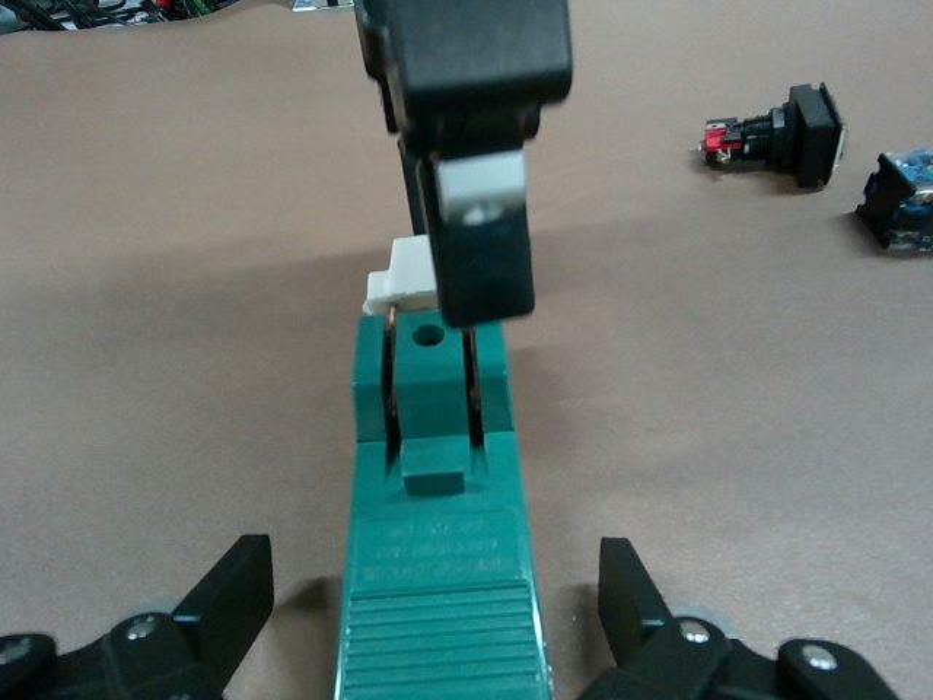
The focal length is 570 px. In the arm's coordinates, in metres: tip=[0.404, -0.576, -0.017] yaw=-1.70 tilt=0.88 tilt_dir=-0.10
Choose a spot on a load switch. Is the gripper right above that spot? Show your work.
Load switch: at (438, 584)
Going straight down, the gripper lands at: (435, 569)
Error right in the image ≈ 0.005 m
Error up in the image ≈ -0.022 m
Image right, in the arm's axes = (cos(yaw), sin(yaw)) = (cos(-1.70), sin(-1.70)) = (-0.129, -0.992)
Image up, in the arm's axes = (-sin(yaw), cos(yaw)) = (0.992, -0.129)
Move = error right · image right + error up · image up = 0.005 · (-0.129, -0.992) + (-0.022) · (0.992, -0.129) = (-0.022, -0.002) m
New position = tip + move = (0.404, -0.576) + (-0.022, -0.002) = (0.382, -0.578) m
Length of the move = √((-0.022)² + (-0.002)²) = 0.022 m
Lined up (within 0.02 m)? 0.022 ≥ 0.02, so no
